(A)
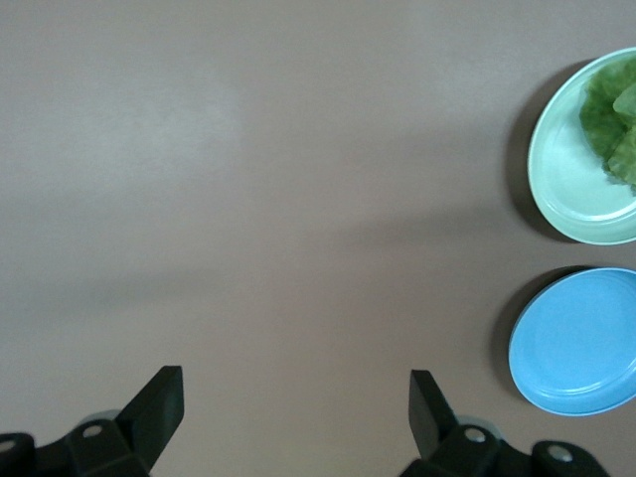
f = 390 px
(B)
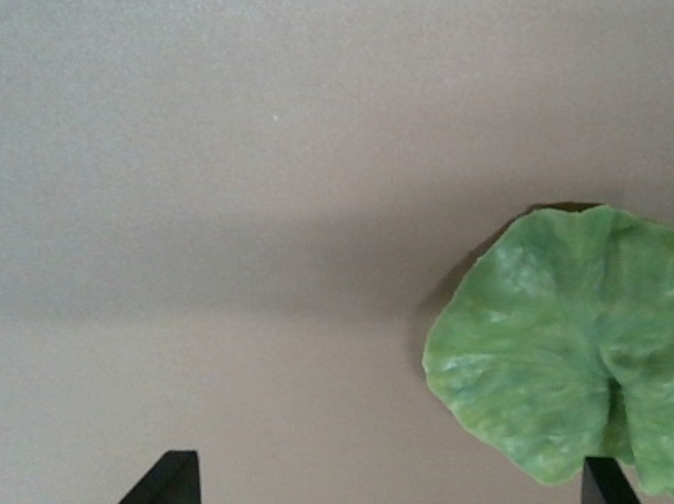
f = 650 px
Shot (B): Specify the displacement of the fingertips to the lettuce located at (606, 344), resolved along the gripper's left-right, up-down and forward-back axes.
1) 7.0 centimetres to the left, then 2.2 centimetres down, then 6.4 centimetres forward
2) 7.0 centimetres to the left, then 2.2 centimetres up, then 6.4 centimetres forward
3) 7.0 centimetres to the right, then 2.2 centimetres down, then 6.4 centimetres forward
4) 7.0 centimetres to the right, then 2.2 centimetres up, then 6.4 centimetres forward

4)

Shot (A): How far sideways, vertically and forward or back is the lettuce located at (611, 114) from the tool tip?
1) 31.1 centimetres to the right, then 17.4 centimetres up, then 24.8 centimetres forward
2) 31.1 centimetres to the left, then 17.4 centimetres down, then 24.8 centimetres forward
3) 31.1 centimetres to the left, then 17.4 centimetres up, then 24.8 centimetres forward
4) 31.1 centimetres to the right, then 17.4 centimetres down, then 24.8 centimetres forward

1)

